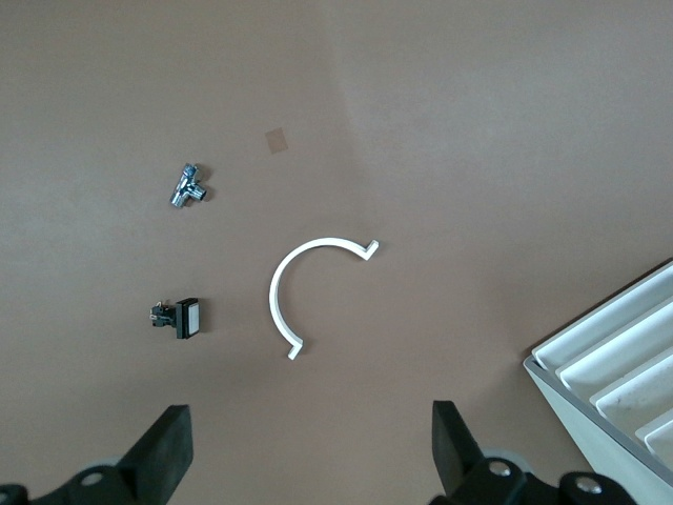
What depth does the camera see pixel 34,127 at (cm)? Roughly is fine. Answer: I'd estimate 53 centimetres.
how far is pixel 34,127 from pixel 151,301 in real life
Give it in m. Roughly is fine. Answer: Around 0.27 metres.
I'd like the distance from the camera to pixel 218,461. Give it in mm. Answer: Maybe 591 millimetres.
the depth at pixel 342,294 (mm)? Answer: About 566 millimetres.
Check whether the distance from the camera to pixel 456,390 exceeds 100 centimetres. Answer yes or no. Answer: no
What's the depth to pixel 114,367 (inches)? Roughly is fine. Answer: Looks like 23 inches.
